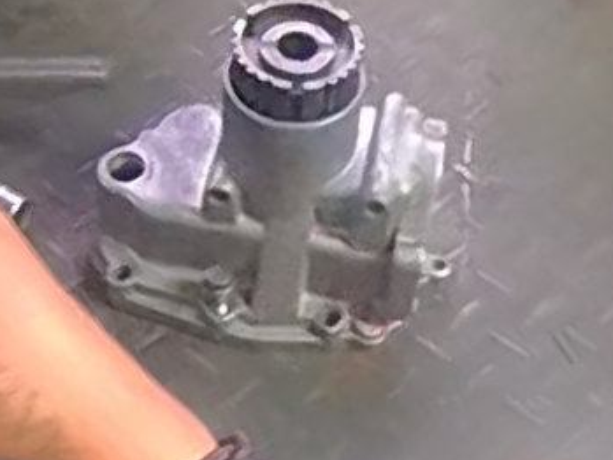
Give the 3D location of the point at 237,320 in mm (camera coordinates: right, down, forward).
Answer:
(-35, 46, 586)

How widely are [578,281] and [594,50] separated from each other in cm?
19.5

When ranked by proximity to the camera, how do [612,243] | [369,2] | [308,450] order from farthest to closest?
1. [369,2]
2. [612,243]
3. [308,450]

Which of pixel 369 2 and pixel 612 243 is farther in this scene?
pixel 369 2

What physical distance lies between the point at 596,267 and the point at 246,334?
201 millimetres

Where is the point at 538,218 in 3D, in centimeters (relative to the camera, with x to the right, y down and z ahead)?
(13.3, -0.7, 66.3)

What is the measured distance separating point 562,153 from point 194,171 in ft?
0.79

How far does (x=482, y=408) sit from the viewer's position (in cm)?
58.1

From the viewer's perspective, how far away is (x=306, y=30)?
51.8 centimetres

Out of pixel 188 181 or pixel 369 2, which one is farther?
pixel 369 2

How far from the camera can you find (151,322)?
0.60 m

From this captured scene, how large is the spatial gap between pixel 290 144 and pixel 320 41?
51mm

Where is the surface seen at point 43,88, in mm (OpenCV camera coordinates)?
(-143, -77, 616)

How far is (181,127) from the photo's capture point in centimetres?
60.5

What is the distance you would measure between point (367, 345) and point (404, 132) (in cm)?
11.5

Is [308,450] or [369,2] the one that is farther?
[369,2]

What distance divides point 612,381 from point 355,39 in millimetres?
226

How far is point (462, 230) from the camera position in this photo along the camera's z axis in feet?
2.14

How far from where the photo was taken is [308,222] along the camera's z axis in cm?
55.9

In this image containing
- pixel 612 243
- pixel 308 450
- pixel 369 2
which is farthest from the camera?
pixel 369 2

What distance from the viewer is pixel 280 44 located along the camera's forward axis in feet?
1.69

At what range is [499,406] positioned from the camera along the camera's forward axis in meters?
0.58

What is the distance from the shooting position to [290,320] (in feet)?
1.94
